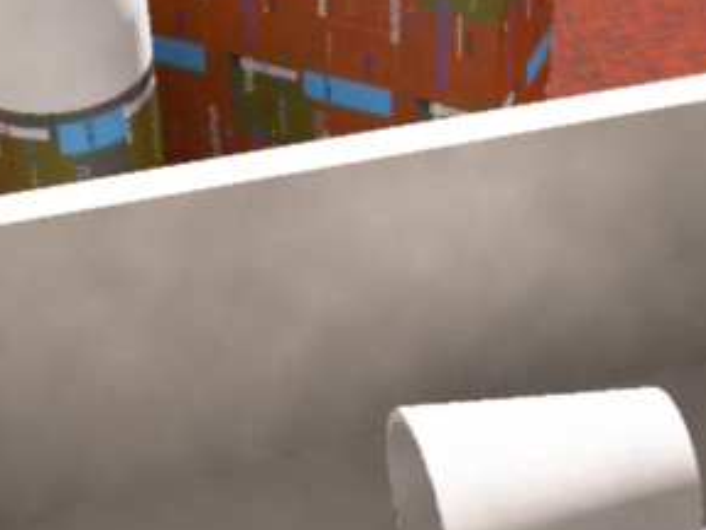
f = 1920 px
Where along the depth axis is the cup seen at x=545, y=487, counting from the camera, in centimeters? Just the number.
54.2
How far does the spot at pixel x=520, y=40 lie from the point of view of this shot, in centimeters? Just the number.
64.1
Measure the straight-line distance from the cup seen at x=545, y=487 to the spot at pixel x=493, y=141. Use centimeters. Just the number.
10.6
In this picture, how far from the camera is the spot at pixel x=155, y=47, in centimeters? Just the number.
67.6
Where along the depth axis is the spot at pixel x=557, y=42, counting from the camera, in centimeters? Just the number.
82.4
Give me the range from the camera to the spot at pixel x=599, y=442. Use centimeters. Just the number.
55.2
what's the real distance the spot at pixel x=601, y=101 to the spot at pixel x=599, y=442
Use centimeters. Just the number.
10.8
